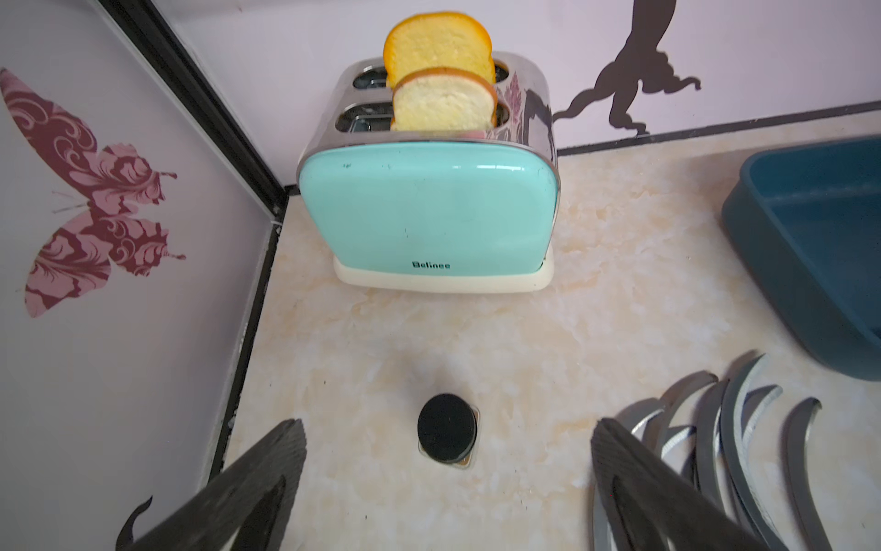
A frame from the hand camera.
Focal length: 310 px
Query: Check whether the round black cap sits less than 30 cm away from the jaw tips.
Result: Yes
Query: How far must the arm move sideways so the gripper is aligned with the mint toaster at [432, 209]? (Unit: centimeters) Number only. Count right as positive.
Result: -1.0
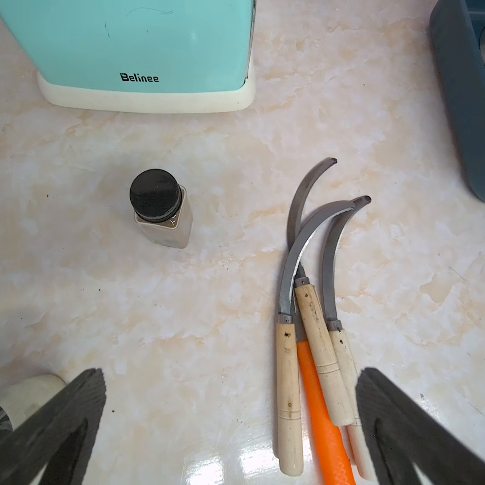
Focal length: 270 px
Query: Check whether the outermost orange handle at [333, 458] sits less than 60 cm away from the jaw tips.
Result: Yes
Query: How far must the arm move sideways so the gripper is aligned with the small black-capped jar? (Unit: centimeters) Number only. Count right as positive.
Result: -5.8
